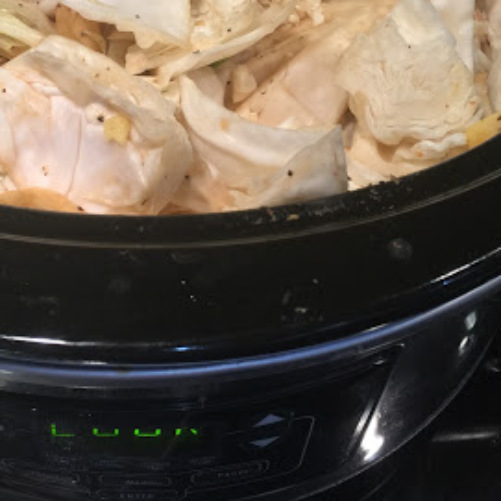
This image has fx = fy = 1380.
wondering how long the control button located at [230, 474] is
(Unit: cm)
2.7 centimeters.
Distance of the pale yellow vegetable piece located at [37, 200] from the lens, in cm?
45.4 centimeters.
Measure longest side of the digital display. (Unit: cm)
5.7 centimeters.
